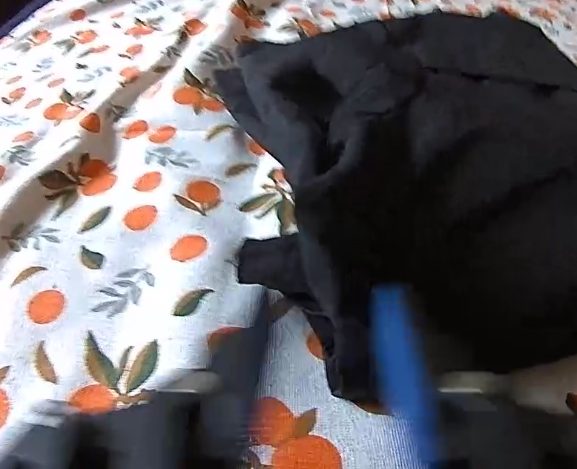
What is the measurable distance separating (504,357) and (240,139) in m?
0.211

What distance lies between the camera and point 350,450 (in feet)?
0.482

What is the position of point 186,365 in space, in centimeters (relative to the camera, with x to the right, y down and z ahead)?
(-4.0, 5.2, 17.2)

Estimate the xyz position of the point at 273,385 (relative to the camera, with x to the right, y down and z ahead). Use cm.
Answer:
(-0.6, 5.7, 16.6)

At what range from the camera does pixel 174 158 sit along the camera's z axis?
28.2 cm

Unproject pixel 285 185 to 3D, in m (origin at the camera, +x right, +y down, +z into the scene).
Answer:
(-0.002, -0.028, 0.266)

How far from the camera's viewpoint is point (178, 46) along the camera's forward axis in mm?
401

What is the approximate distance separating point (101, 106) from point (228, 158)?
4.61 inches

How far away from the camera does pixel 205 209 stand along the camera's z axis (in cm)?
24.8

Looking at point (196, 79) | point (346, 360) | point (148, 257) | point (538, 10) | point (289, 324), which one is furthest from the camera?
point (538, 10)

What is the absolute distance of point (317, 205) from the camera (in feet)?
0.488

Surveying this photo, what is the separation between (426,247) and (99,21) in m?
0.475

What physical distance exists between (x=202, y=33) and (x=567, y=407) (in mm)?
418

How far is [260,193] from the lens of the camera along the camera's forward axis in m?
0.261

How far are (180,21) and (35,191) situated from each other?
288 millimetres

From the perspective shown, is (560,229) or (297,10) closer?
(560,229)

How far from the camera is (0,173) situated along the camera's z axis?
0.269 meters

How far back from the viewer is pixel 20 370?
0.169m

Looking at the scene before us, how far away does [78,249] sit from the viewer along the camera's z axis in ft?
0.734

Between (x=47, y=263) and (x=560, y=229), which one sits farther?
(x=47, y=263)

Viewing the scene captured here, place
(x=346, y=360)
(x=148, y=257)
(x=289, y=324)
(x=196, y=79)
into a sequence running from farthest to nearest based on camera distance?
(x=196, y=79), (x=148, y=257), (x=289, y=324), (x=346, y=360)

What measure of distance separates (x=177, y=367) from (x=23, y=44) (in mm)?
454

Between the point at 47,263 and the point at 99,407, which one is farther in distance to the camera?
the point at 47,263
